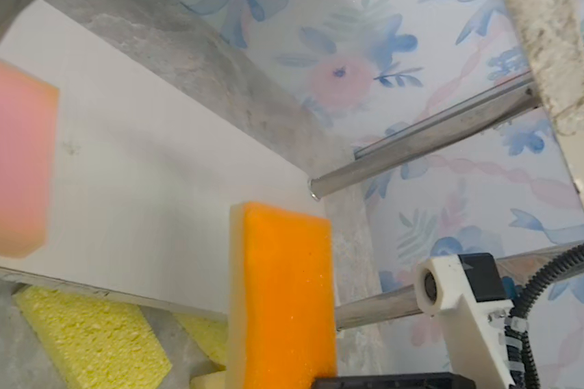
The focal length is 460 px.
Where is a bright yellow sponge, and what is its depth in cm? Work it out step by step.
Pixel: (96, 335)
Edges: (60, 370), (144, 318)
Size in the image = √((144 − 60)² + (370 − 318)²) = 99 px
True size ≈ 7.4 cm
Distance from the camera = focal length × true size / size in the image = 460 × 7.4 / 99 = 34.4 cm
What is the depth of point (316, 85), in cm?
83.1
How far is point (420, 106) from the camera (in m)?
0.910
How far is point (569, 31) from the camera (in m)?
0.131
